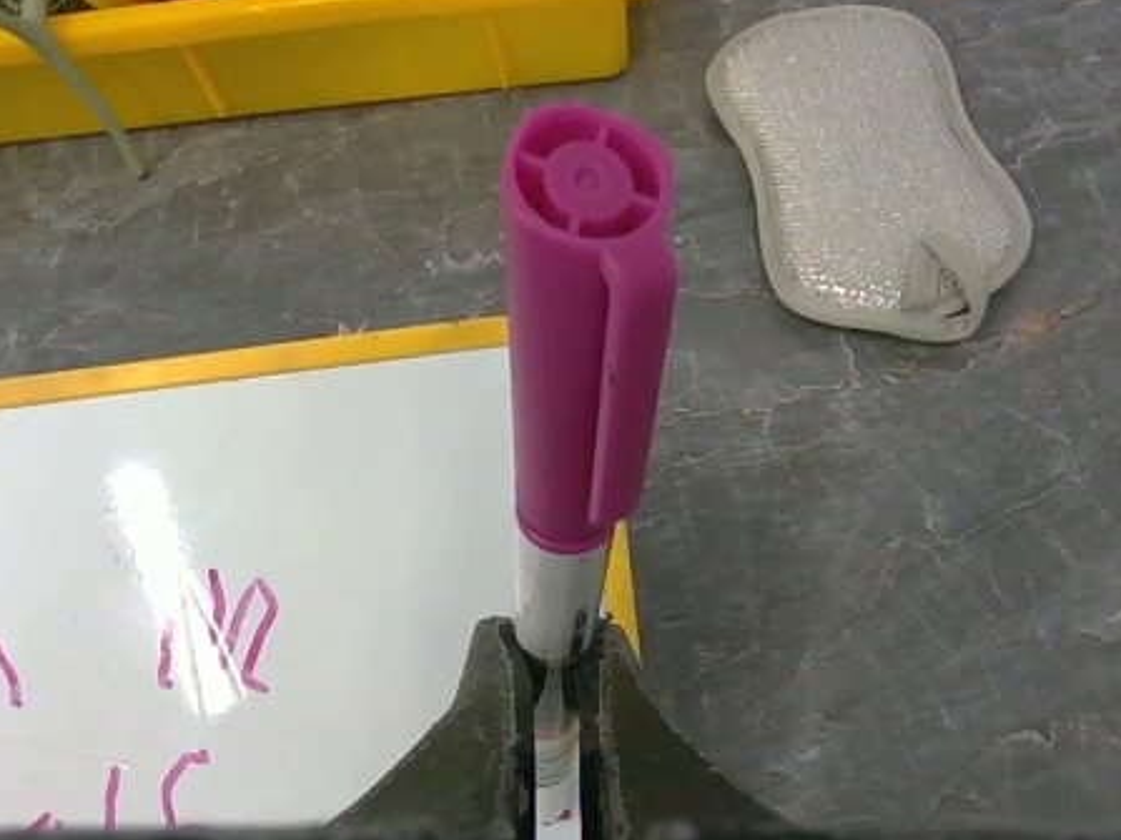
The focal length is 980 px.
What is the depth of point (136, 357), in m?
0.383
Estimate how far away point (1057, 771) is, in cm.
27.6
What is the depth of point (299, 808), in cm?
20.6
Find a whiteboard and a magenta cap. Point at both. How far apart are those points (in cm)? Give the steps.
Whiteboard: pixel (191, 603), depth: about 19.8 cm
Magenta cap: pixel (588, 179), depth: about 6.5 cm
Gap in the image plane: about 8.7 cm
Depth gap = 19.8 - 6.5 = 13.3 cm
Straight-line distance = sqrt(gap in the image plane^2 + depth gap^2) = sqrt(8.7^2 + 13.3^2) = 15.9 cm
